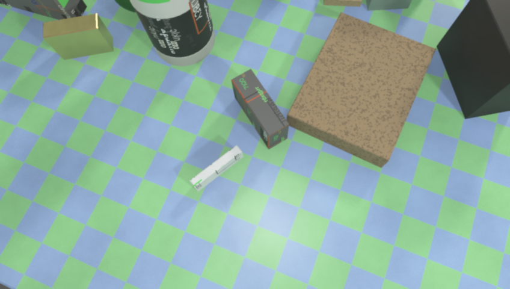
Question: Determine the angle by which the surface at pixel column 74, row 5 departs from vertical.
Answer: ~0°

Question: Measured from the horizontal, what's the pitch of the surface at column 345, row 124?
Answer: ~0°

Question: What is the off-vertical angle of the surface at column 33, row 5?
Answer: ~0°

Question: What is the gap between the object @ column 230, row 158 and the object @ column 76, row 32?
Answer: ~16 centimeters

